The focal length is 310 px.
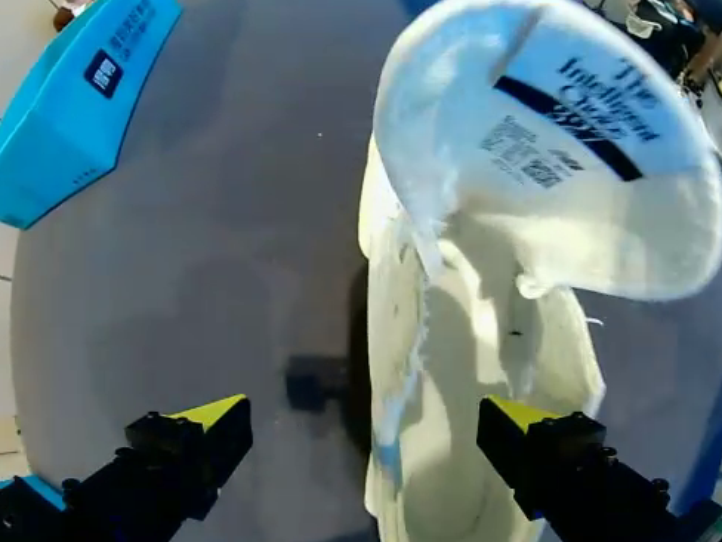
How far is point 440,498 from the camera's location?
0.153 metres

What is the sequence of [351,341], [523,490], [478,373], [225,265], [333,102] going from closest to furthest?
[523,490]
[478,373]
[351,341]
[225,265]
[333,102]

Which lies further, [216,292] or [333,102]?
[333,102]

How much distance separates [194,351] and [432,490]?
18.9 cm

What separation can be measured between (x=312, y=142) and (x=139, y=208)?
0.176m

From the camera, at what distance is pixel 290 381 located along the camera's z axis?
18.9 cm

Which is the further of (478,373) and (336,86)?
(336,86)

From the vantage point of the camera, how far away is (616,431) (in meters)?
0.148

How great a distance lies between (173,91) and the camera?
271 mm

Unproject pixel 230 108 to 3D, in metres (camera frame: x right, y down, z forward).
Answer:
(-0.123, -0.153, 0.247)

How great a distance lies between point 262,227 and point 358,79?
153 millimetres

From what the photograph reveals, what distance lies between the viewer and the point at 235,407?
8.9 centimetres

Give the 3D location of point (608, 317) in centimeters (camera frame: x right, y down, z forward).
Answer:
(17.5, 3.1, 16.8)

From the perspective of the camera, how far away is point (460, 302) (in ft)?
0.587

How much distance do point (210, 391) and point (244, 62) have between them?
12.39 inches

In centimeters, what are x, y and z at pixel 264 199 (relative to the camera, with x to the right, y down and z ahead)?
(-7.1, -5.3, 21.9)

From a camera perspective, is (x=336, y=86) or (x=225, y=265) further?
(x=336, y=86)

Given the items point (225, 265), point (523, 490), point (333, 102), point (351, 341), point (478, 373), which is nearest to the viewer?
point (523, 490)

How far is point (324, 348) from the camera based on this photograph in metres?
0.191

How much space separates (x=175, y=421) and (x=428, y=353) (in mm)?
142

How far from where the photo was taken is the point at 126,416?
0.646 ft

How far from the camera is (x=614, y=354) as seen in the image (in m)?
0.162

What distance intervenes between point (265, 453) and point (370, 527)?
8.9cm
